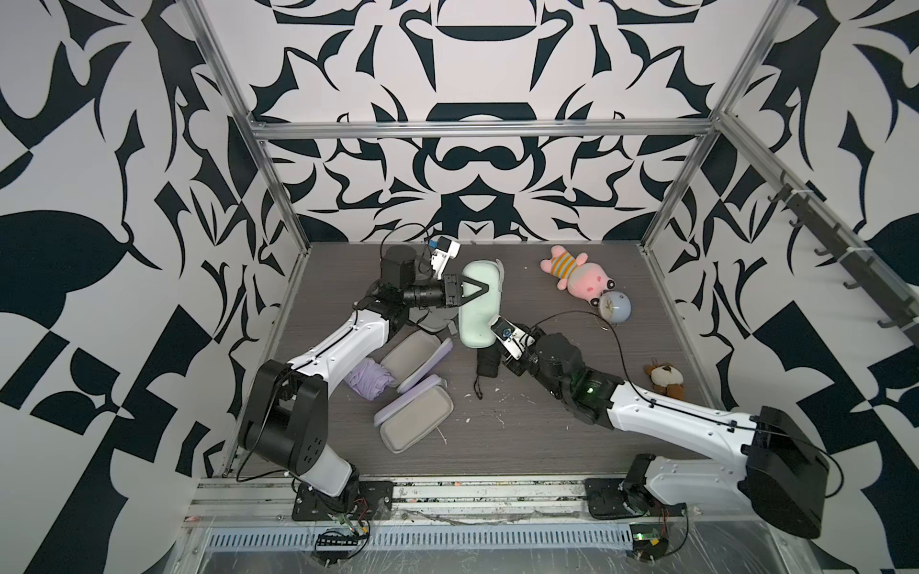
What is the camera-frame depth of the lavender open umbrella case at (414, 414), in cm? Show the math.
Real size ≈ 18.8 cm
Edge pixels: (381, 438), (448, 389)
Apparent size = √((448 − 381)² + (438 − 389)²) = 83 px
Focal length ≈ 360 px
Distance from the camera = focal length × real size / apparent size = 360 × 18.8 / 83 = 81.5 cm
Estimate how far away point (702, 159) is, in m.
0.999
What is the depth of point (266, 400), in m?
0.456
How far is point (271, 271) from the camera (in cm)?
109.9
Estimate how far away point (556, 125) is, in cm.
96.4
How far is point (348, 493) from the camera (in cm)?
65.5
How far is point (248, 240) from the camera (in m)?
0.966
